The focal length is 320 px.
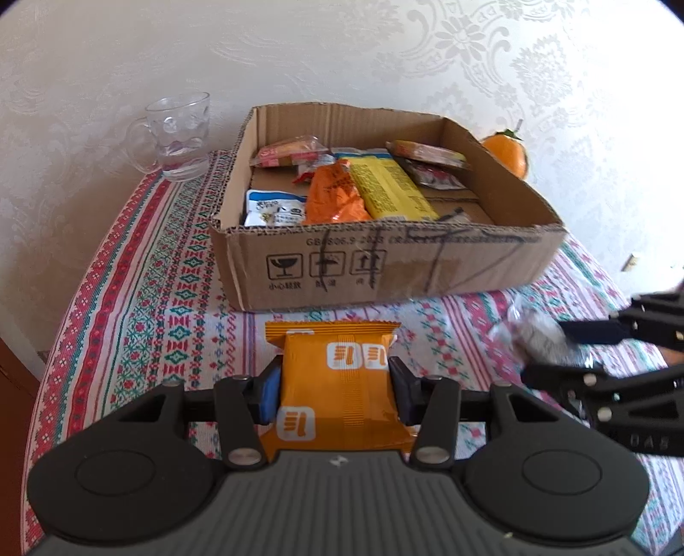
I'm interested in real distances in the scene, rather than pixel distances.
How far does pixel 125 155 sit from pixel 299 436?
0.455 m

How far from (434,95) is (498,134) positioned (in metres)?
0.108

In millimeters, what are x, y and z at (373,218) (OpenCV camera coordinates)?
(29, -57, 264)

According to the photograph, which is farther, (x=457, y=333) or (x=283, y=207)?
(x=283, y=207)

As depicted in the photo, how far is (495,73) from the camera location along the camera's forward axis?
1.188 ft

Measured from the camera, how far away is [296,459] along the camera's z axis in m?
0.059

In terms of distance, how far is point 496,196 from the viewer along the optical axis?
28.8cm

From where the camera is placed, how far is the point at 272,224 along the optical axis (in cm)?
23.5

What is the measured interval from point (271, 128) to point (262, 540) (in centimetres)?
38.7

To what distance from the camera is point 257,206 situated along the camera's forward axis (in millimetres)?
254

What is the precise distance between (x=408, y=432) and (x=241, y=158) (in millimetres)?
233

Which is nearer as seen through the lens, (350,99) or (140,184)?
(140,184)

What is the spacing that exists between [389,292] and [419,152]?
0.592 ft

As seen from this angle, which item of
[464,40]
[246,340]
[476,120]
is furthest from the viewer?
[476,120]

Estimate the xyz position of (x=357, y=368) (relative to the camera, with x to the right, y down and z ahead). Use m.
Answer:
(0.008, 0.034, 0.130)

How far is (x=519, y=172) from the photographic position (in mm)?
374

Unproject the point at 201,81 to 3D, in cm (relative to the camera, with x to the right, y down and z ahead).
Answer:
(-17.5, -26.2, 31.9)

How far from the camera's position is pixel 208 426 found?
0.149 meters

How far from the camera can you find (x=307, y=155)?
30.1 centimetres

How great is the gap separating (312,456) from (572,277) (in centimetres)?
33.8

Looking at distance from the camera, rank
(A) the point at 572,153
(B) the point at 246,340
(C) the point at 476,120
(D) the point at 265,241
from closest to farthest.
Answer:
1. (D) the point at 265,241
2. (B) the point at 246,340
3. (C) the point at 476,120
4. (A) the point at 572,153

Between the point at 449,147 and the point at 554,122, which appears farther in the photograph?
the point at 554,122

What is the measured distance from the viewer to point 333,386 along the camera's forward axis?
0.406ft
